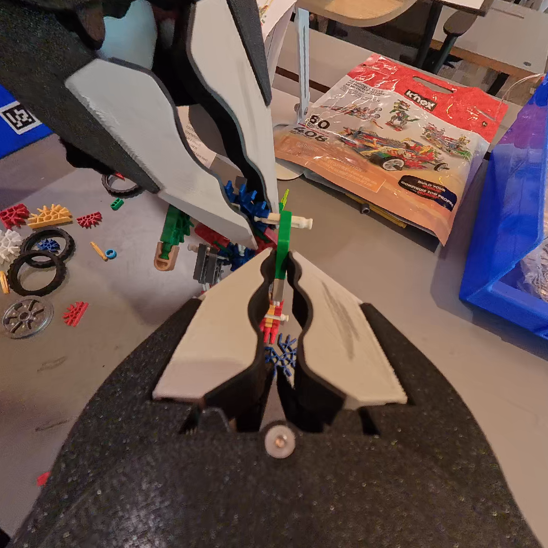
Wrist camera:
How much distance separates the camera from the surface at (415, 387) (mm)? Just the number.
65
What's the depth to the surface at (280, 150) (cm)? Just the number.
33.5
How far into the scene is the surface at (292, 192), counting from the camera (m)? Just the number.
0.319
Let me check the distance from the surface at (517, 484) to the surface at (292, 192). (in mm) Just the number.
338
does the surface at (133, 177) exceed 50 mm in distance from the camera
Yes.
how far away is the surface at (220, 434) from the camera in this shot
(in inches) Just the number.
2.1
